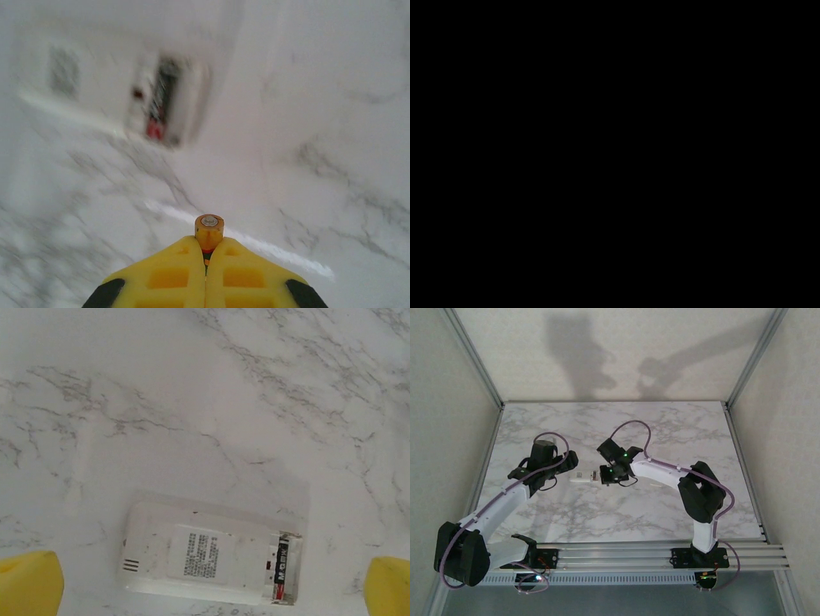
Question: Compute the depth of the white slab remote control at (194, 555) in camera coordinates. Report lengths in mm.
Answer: From where the picture was taken, the white slab remote control at (194, 555) is about 212 millimeters away.

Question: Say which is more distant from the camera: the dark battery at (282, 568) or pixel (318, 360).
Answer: Measured from the camera, the farther of the dark battery at (282, 568) and pixel (318, 360) is pixel (318, 360).

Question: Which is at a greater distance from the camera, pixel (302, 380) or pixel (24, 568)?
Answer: Measured from the camera, the farther of pixel (302, 380) and pixel (24, 568) is pixel (302, 380).

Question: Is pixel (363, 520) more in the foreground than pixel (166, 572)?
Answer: No

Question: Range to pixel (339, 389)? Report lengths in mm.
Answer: The camera sees pixel (339, 389) at a depth of 308 millimeters.

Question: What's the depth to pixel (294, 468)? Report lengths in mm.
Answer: Along the camera's viewing axis, pixel (294, 468) is 273 millimeters out.

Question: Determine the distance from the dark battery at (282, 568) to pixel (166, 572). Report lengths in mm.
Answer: distance from the dark battery at (282, 568) to pixel (166, 572) is roughly 83 millimeters

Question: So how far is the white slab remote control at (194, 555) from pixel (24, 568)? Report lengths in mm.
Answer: The 3D distance between the white slab remote control at (194, 555) and pixel (24, 568) comes to 140 millimeters.

